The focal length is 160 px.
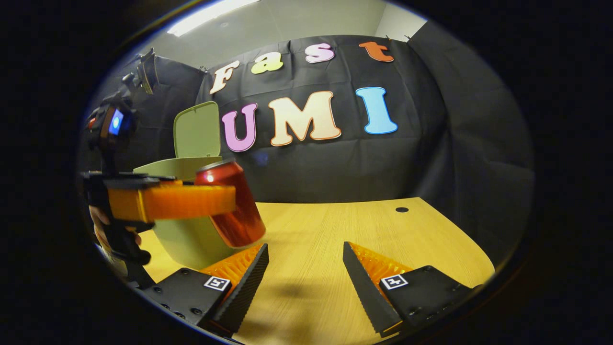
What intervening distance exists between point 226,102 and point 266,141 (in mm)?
557

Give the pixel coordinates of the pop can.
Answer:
[245, 216]

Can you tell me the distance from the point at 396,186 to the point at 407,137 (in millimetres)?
293

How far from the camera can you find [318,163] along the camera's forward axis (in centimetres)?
79.0

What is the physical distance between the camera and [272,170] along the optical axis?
87.4cm

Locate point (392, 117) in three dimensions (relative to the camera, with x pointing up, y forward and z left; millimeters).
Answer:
(348, 632, -430)

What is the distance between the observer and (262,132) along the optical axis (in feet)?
2.780

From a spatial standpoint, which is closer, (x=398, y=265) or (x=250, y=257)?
(x=398, y=265)

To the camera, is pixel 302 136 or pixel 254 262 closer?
pixel 254 262

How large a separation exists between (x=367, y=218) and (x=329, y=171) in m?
0.337

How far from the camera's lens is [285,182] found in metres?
0.868

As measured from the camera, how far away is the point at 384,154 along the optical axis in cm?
68.4

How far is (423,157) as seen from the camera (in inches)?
24.76

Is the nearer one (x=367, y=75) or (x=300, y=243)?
(x=300, y=243)

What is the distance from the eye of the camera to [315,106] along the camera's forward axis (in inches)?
29.04

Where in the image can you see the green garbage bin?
(189, 239)

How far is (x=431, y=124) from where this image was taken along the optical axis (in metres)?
0.574

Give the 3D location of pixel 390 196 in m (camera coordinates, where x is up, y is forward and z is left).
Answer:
(-0.115, 0.725, -0.435)

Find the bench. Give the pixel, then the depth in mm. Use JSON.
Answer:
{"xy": [335, 230], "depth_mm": 505}

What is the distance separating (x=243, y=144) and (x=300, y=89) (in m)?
0.529
